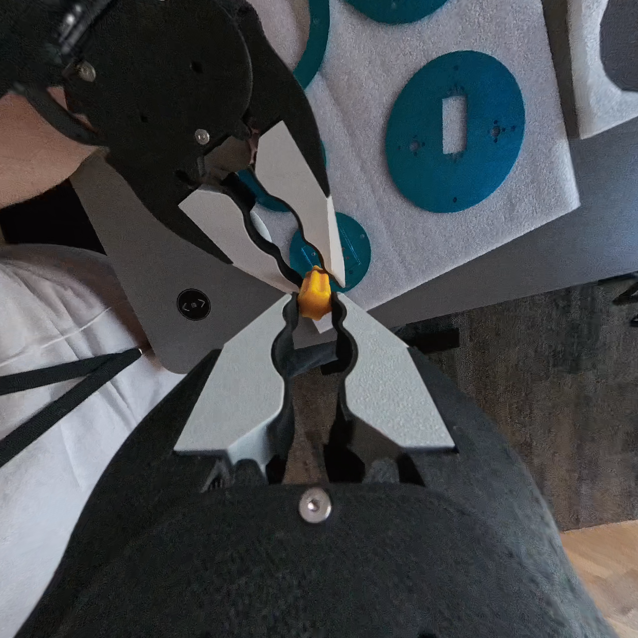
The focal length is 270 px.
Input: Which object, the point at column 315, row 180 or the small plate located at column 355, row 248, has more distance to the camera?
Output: small plate located at column 355, row 248
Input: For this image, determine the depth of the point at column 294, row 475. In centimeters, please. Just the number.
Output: 129.1
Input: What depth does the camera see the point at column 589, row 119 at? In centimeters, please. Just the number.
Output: 22.8
